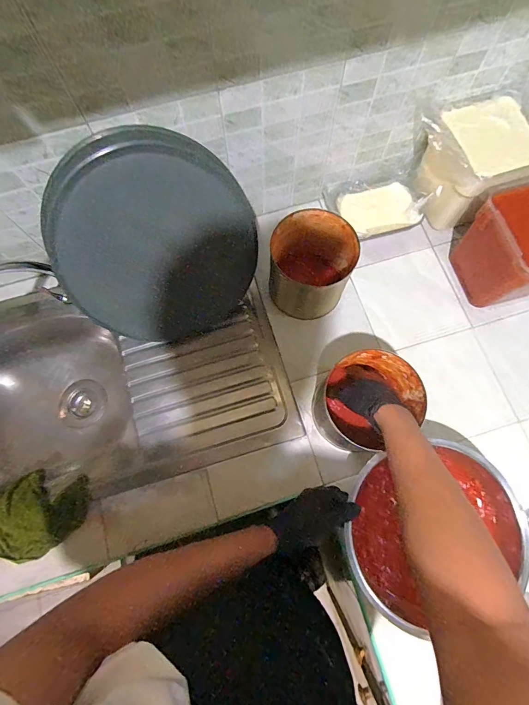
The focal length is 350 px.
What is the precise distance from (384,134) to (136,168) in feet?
1.57

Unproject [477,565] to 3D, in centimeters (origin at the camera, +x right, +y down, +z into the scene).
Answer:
(19.5, 19.5, 31.9)

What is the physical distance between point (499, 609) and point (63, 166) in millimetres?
728

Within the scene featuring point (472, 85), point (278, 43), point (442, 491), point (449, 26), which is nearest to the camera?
point (442, 491)

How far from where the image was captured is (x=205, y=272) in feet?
2.27

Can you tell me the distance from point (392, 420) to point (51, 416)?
751 millimetres

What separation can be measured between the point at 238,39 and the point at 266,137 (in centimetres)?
15.1

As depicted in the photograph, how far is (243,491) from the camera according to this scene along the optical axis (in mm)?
655

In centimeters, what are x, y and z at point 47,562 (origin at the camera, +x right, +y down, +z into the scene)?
(-38.1, 37.0, 61.3)

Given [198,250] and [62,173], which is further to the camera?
[198,250]

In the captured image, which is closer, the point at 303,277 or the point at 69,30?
the point at 69,30

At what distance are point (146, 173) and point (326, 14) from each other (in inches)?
13.07

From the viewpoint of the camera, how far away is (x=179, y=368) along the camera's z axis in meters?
0.70

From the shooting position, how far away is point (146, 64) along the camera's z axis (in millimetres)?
455

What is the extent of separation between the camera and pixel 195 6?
0.41 meters

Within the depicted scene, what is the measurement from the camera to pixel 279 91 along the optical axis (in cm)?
53.8

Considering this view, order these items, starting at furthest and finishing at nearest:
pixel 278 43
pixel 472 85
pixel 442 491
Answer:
1. pixel 472 85
2. pixel 278 43
3. pixel 442 491

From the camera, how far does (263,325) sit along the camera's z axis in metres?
0.73

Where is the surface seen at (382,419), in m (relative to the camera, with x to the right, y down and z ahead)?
(0.163, 0.093, 0.480)

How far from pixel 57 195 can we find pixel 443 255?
2.482 feet

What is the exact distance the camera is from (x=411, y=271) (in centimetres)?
78.2

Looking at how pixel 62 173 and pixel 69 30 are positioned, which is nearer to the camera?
pixel 69 30

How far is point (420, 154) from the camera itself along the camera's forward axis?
750 millimetres
